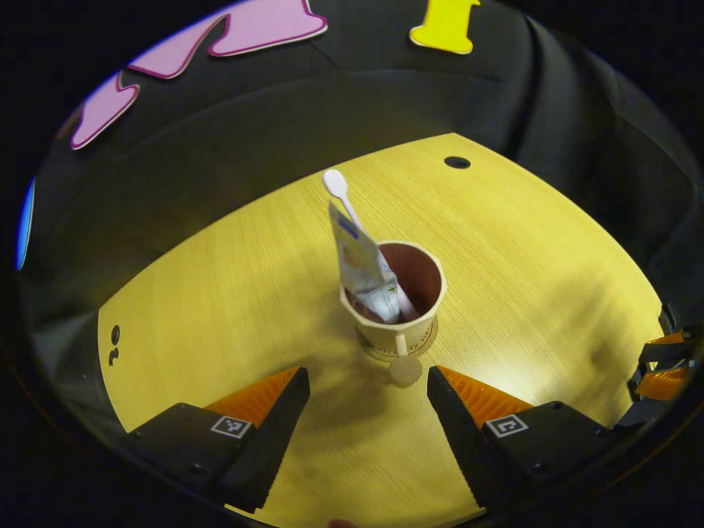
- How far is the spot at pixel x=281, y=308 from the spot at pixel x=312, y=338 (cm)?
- approximately 6 cm
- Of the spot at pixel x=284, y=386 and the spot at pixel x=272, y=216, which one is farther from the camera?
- the spot at pixel x=272, y=216
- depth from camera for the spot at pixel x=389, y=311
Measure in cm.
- approximately 19 cm
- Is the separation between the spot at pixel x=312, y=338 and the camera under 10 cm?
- no
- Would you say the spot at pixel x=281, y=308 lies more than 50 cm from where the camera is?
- no
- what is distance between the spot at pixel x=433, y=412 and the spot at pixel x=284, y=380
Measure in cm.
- approximately 18 cm
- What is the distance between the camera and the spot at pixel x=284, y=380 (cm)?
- approximately 12 cm
